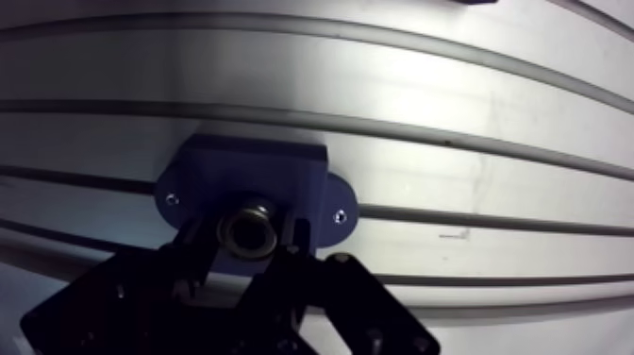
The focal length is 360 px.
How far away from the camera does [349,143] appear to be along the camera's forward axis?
7.69 inches

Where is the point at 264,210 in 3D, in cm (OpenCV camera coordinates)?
(-2.3, 1.1, 17.3)

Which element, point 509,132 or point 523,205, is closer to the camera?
point 509,132

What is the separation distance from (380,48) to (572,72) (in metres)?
0.126

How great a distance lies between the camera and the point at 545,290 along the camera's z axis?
244 millimetres

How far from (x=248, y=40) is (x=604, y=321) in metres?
0.388

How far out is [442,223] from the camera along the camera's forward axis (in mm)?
218

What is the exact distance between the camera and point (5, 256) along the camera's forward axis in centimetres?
22.4

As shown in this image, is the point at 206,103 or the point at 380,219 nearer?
the point at 206,103

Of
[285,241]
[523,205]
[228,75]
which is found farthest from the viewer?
[523,205]

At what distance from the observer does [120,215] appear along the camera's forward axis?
21.4 centimetres

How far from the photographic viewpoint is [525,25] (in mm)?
164

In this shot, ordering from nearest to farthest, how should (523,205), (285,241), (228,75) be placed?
1. (285,241)
2. (228,75)
3. (523,205)

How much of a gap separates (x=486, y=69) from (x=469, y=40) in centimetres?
1.9

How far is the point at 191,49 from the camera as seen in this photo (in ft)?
0.568

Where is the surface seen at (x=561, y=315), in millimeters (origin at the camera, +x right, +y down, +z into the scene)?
(216, 112, 245)

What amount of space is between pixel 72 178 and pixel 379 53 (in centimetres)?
21.0

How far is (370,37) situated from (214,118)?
3.71 inches

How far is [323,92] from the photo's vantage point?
18.3 centimetres

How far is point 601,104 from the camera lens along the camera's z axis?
0.180m

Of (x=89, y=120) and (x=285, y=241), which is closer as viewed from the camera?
(x=285, y=241)

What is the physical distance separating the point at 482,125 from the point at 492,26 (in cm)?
5.7

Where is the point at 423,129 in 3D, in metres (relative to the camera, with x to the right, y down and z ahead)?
(0.062, -0.032, 0.195)
